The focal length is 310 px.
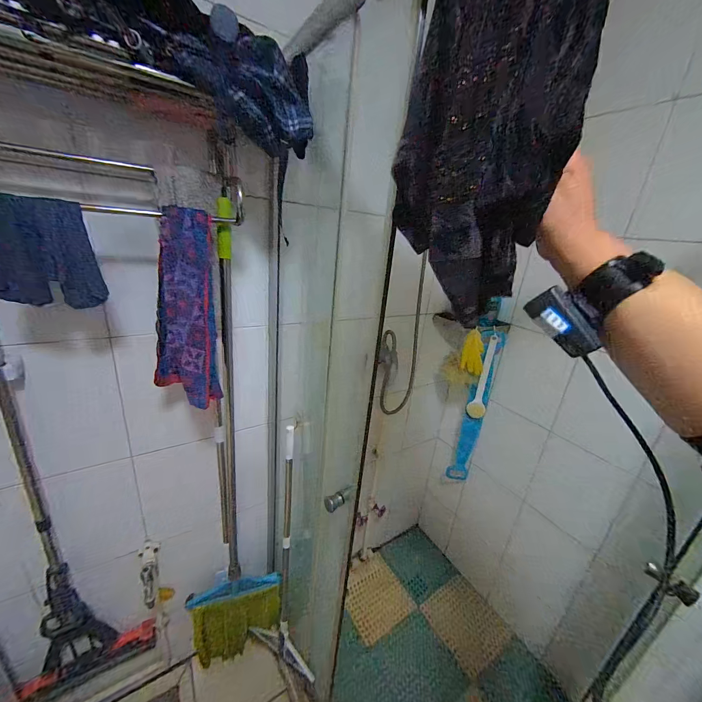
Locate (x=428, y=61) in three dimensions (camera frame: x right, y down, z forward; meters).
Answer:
(0.076, -0.284, 0.297)

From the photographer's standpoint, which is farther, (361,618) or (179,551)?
(361,618)

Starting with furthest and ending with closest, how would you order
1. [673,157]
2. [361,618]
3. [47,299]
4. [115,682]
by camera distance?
1. [361,618]
2. [115,682]
3. [673,157]
4. [47,299]

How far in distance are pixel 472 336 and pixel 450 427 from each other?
0.569m

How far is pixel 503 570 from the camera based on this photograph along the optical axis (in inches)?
53.78

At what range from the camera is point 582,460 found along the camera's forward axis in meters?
1.051

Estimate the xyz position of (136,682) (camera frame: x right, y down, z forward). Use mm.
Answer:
(-681, 1053, 992)

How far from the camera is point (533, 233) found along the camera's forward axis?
0.977 ft

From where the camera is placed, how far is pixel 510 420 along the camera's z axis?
1.263 metres

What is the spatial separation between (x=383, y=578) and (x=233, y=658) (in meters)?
0.682

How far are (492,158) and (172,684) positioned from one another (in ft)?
5.631

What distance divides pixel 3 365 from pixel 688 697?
1897 mm

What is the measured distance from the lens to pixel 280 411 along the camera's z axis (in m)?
0.943

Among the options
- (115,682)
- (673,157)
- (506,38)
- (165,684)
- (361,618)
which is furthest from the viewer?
(361,618)

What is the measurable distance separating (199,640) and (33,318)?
1.115 metres

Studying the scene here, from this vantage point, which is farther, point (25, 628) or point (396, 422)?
point (396, 422)

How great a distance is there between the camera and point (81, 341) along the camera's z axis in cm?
65.6

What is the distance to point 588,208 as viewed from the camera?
0.293 meters

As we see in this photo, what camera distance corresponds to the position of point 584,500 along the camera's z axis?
107.7cm

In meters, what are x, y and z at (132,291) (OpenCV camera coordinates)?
(-0.525, -0.144, 0.737)

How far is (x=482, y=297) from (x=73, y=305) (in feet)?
2.155

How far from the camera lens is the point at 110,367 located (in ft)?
2.319
